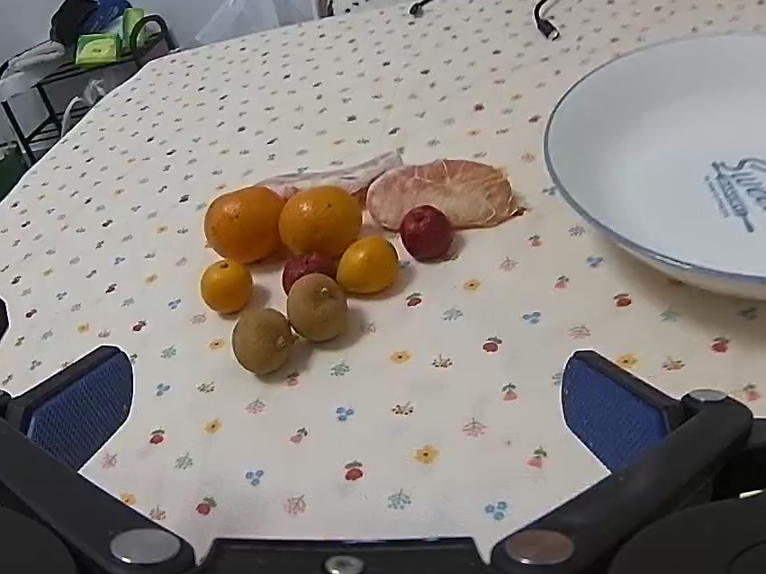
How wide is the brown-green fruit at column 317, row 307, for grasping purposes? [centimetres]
roughly 2.5 centimetres
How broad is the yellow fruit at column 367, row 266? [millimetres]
26 millimetres
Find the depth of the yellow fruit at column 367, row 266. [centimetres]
Roughly 29.2 centimetres from the viewpoint.
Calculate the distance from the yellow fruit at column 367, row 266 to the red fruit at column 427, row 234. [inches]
I'd say 1.3 inches.
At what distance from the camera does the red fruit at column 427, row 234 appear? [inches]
Close to 11.9 inches.
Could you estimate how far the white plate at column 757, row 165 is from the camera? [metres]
It's 0.284 metres away.
